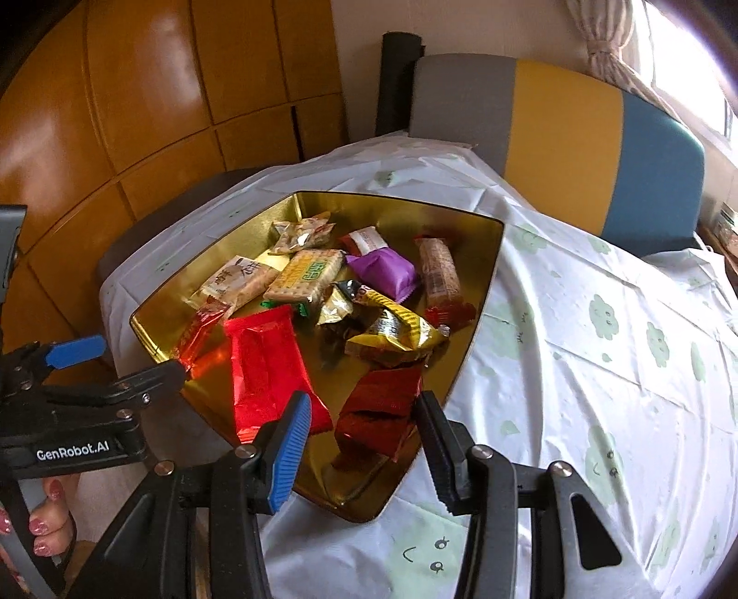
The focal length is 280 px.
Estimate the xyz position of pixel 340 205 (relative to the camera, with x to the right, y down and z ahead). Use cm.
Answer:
(-2.6, -14.5, 33.5)

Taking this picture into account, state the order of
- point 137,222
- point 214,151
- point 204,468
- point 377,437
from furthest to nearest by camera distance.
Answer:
point 214,151, point 137,222, point 377,437, point 204,468

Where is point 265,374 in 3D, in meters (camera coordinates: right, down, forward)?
(-0.066, 0.037, 0.187)

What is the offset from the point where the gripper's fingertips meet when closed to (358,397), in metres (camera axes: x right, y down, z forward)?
(-0.003, 0.000, 0.003)

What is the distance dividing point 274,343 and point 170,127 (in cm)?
92.3

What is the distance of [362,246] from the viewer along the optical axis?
0.290m

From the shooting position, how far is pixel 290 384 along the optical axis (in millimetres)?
181

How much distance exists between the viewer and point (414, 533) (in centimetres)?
12.6

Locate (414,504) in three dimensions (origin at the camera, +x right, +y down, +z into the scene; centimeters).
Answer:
(3.1, 10.7, 13.8)

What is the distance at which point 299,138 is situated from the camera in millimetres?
1051

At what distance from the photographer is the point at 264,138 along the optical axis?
36.15 inches

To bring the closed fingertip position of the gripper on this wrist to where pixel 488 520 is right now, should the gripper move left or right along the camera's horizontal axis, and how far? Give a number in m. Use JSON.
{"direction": "right", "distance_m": 0.028}

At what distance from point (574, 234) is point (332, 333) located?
37.9 centimetres

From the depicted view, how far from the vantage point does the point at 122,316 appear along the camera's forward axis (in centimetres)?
30.0

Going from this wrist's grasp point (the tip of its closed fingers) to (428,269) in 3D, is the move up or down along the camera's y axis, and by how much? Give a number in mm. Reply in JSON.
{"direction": "up", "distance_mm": 82}

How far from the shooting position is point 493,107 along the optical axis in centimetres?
64.3

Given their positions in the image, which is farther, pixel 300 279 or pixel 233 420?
pixel 300 279

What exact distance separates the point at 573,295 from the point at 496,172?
721 mm

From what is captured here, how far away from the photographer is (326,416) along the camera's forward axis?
172 millimetres

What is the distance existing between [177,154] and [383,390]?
997 millimetres

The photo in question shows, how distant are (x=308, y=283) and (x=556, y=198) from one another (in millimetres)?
870

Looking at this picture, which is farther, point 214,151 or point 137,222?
point 214,151

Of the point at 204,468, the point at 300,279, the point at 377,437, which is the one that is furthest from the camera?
the point at 300,279

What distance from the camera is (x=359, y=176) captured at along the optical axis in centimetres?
48.4

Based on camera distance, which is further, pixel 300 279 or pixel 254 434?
pixel 300 279

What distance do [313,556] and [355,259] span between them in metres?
0.233

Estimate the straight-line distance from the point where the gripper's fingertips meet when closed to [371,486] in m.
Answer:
0.065
